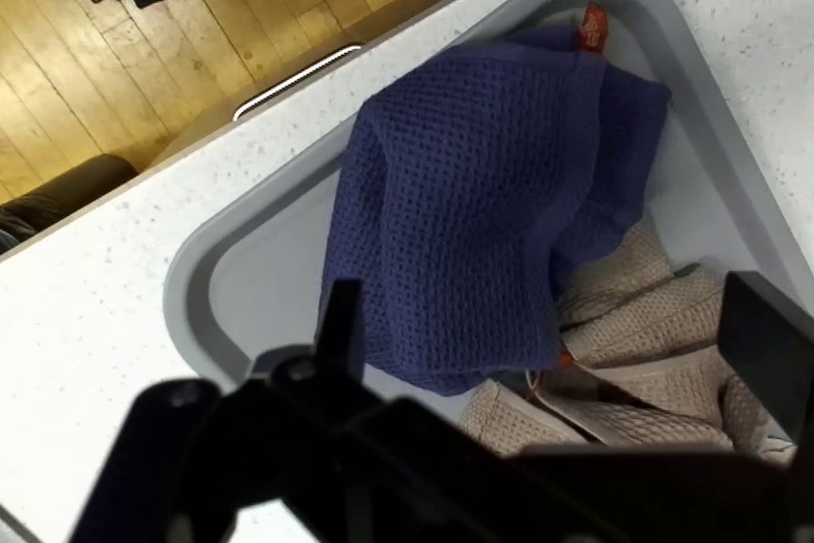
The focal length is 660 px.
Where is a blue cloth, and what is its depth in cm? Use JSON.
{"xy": [498, 158], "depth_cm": 28.4}
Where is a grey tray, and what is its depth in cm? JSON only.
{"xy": [243, 278], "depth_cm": 35.1}
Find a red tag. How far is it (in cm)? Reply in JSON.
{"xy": [595, 30], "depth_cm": 28.9}
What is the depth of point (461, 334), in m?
0.301
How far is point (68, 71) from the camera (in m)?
1.106
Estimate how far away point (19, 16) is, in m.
1.067
